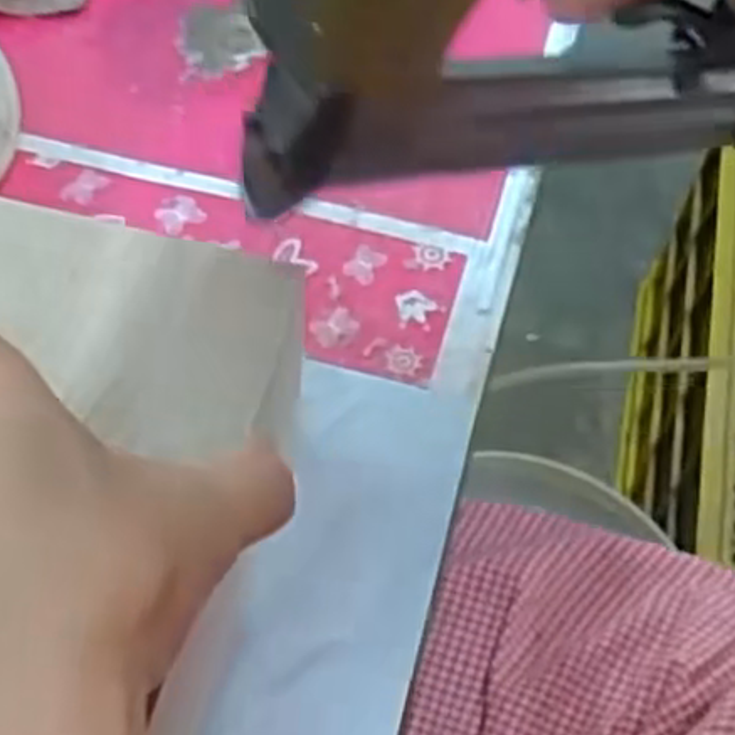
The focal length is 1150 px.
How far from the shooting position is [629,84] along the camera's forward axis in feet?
1.179

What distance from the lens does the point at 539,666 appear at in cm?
43.5

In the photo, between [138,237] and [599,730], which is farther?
[599,730]

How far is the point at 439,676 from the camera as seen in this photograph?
448 millimetres

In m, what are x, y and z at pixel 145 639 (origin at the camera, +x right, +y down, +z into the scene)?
(-0.041, 0.050, 0.213)

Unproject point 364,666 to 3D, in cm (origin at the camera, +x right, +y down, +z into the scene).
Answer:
(-0.1, 9.5, 36.7)

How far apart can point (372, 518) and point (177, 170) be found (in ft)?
0.624

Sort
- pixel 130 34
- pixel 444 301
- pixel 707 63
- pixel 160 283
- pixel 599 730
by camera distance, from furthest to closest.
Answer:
1. pixel 130 34
2. pixel 444 301
3. pixel 599 730
4. pixel 707 63
5. pixel 160 283

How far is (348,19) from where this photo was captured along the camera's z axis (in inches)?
9.79

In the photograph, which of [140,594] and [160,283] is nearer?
[140,594]

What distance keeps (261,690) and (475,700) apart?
0.361 ft

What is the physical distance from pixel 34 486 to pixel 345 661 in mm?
169

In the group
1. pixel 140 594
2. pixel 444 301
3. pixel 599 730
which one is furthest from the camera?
pixel 444 301

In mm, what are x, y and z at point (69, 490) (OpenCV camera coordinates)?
(-59, 24, 228)

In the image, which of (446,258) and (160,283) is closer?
(160,283)

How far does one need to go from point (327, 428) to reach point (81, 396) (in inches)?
4.63

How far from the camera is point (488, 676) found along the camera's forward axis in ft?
1.432

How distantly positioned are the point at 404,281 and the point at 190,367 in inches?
6.50

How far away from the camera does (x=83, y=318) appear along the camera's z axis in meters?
0.324

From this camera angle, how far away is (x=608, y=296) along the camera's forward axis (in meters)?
1.321

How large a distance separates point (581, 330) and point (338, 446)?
3.180 feet

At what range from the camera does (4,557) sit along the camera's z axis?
0.211 m

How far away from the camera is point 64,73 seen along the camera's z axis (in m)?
0.526
